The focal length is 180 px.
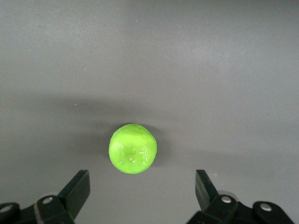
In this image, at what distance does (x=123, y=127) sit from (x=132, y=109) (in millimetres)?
48

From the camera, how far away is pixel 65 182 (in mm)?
343

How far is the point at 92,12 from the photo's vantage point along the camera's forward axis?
0.276 m

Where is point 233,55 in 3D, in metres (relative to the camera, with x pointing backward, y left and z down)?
(-0.290, -0.133, -0.093)

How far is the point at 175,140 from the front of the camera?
1.059ft

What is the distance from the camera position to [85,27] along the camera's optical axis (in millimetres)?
281

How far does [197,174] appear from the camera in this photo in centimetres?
14.0

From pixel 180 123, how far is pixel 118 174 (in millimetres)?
151

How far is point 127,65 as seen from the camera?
0.294 metres

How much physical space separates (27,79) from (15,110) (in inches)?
2.38

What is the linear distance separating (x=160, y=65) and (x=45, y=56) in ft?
0.616

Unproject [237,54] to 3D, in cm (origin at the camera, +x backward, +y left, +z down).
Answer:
(-29.0, -14.0, -9.4)

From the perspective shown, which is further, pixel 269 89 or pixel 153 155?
pixel 269 89

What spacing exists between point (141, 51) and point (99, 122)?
0.140 metres

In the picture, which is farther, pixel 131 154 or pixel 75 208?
pixel 131 154

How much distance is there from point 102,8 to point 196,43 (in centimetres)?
15.5

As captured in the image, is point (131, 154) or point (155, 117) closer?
point (131, 154)

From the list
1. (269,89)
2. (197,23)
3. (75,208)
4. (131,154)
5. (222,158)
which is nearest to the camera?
(75,208)

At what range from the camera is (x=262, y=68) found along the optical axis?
0.966 feet

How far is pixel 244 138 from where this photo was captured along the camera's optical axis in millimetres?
322

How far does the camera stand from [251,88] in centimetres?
30.2

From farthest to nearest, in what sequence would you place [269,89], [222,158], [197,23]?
[222,158] → [269,89] → [197,23]

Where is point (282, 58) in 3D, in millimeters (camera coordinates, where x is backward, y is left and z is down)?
(-291, -213, -88)
